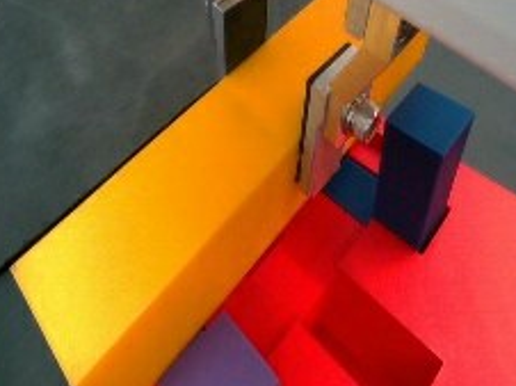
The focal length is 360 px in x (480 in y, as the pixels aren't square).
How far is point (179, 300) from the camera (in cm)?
10.7
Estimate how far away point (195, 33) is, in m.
0.38
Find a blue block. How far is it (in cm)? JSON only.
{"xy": [425, 138], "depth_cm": 16.3}
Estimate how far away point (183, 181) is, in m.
0.12
